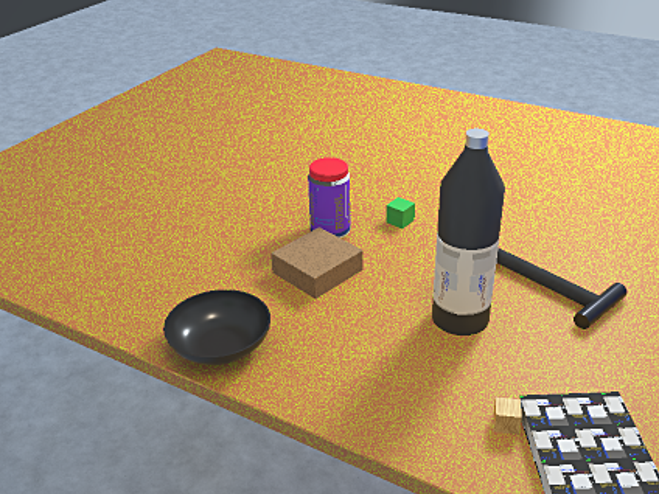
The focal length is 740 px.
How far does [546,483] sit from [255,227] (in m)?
0.717

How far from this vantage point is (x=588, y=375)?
3.410 feet

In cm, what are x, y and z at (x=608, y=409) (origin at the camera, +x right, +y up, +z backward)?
(35.7, -20.8, -95.2)

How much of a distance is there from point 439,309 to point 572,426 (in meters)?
0.266

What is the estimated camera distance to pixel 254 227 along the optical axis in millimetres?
1385

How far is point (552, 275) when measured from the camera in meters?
1.193

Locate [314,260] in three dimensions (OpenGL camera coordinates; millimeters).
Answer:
(-24, -22, -1218)

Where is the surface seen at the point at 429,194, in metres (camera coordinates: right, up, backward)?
(0.198, 0.103, -1.471)

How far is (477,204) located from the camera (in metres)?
0.989

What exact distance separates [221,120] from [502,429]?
3.655 ft

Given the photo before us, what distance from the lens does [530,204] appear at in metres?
1.431

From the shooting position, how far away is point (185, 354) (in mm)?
1035

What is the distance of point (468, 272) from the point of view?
41.38 inches

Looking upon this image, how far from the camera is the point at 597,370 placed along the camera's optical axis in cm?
104.7

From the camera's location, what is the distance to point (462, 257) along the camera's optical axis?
3.407 ft
